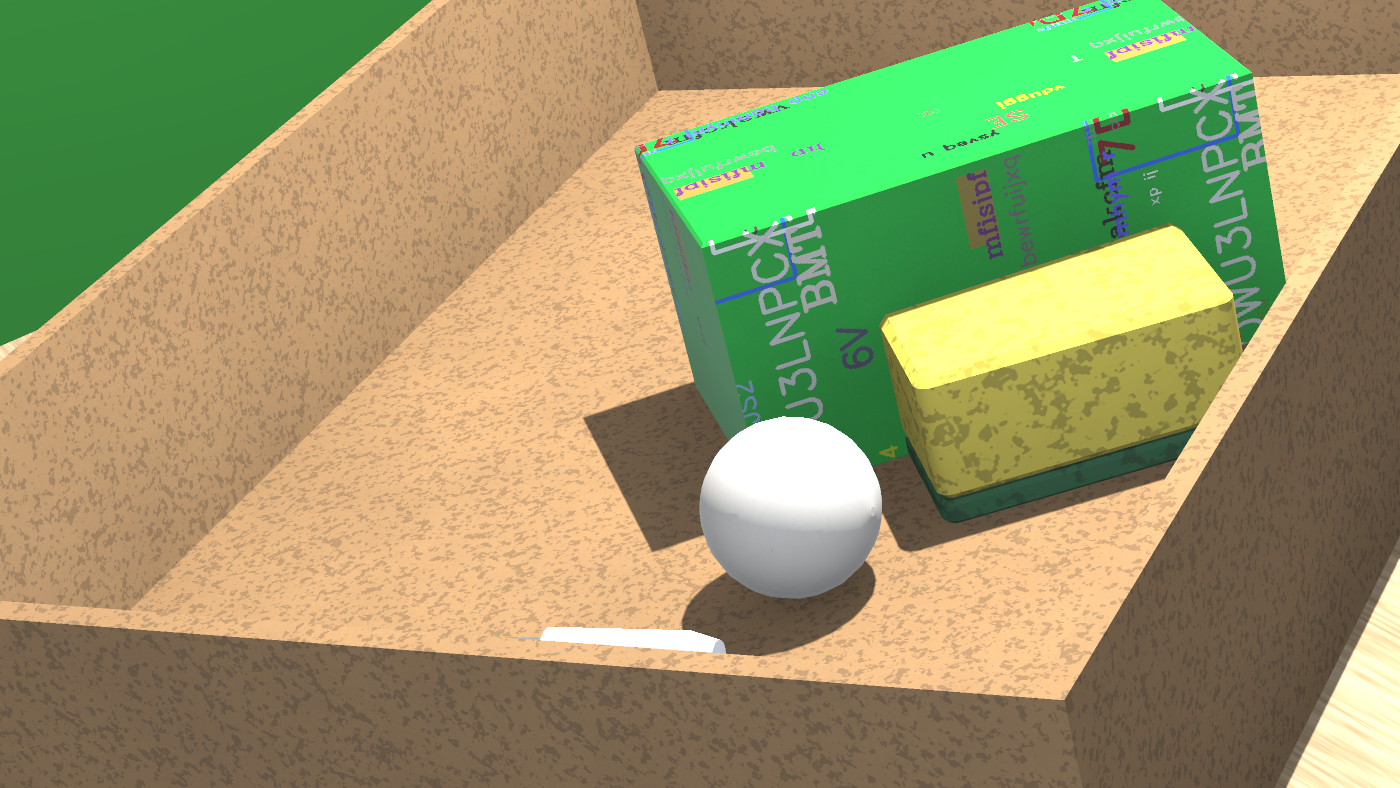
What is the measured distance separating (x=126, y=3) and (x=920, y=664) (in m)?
0.712

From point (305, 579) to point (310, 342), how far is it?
0.090 m

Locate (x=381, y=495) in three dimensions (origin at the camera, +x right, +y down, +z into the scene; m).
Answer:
(-0.079, 0.025, 0.802)

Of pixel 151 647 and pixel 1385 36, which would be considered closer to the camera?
pixel 151 647

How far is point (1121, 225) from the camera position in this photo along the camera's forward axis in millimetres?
747

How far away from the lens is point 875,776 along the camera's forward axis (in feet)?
1.814

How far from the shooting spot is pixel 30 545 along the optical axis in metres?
0.747

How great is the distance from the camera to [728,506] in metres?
0.695

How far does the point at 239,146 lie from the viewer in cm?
134.3

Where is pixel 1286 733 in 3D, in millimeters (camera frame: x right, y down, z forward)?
(113, 65, 624)

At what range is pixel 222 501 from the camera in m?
0.810

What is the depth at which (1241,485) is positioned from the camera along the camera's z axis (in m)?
0.598

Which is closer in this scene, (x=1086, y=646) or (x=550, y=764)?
(x=1086, y=646)

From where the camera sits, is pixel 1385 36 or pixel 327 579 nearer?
pixel 327 579

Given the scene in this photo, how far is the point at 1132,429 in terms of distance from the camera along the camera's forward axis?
72.3 cm

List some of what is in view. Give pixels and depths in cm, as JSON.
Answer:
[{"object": "ball", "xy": [790, 507], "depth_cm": 68.9}]

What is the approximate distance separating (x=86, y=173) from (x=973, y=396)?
26.84 inches

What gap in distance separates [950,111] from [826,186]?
0.136 ft
